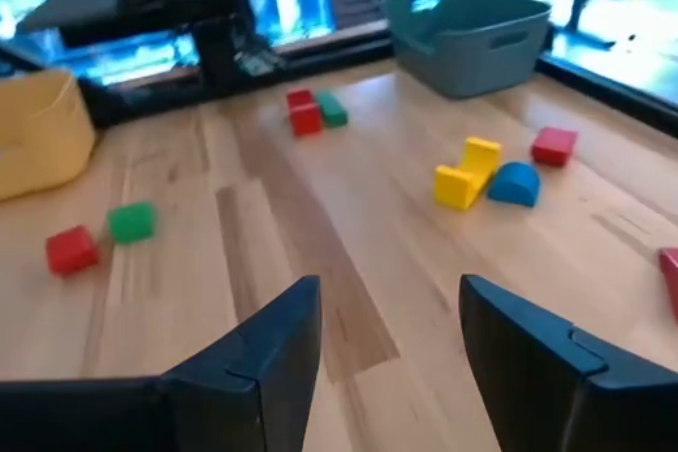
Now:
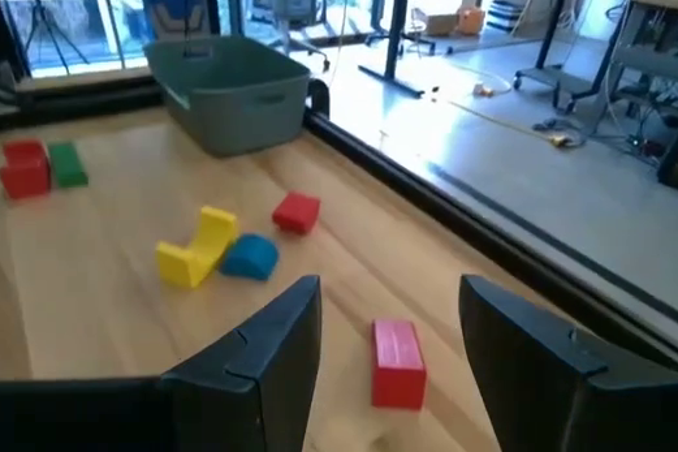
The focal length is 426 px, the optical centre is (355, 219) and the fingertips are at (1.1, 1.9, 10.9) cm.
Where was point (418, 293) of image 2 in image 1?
out of view
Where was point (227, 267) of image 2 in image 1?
[493, 193]
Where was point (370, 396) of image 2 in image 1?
[674, 317]
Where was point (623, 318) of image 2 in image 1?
out of view
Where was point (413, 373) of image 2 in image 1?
out of view
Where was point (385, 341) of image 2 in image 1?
out of view
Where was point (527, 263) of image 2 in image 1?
out of view
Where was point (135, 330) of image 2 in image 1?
[425, 240]
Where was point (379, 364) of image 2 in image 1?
out of view
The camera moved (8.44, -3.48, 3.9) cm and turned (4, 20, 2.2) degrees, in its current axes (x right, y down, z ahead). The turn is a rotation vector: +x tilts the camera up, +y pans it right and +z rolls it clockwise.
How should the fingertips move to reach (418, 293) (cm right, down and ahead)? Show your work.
Same point in image 1: out of view, so can't triangulate
Depth by eye ≈ 32.4 cm
Right of the camera = (x - centre x) × depth / focal length = (418 - 355) × 32.4 / 426 = 4.8 cm
Down from the camera = (y - centre y) × depth / focal length = (293 - 219) × 32.4 / 426 = 5.6 cm
Offset = (right, down, depth) - fingertips = (4.8, 5.6, 32.4) - (1.1, 1.9, 10.9) = (3.7, 3.7, 21.5) cm
If I closed now, would that point be between the fingertips? no
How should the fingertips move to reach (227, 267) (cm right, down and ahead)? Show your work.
Same point in image 1: (493, 193)
Lens distortion: small
Corrected for the turn = (493, 193) rotated by (-4, -20, -2.2) degrees = (339, 221)
Parallax in x = 339 - 227 = 112 px
Pixels from centre = 339 - 355 = -16 px
Depth = (focal length × move right - pixels from centre × move ahead) / parallax = (426 × 8.44 - (-16) × 3.9) / 112 = (3595.44 - (-62.4)) / 112 = 3657.84 / 112 = 32.7 cm
Right of the camera = (x - centre x) × depth / focal length = (227 - 355) × 32.7 / 426 = -9.8 cm
Down from the camera = (y - centre y) × depth / focal length = (267 - 219) × 32.7 / 426 = 3.7 cm
Offset = (right, down, depth) - fingertips = (-9.8, 3.7, 32.7) - (1.1, 1.9, 10.9) = (-10.9, 1.8, 21.8) cm
If I closed now, would that point be between the fingertips? no
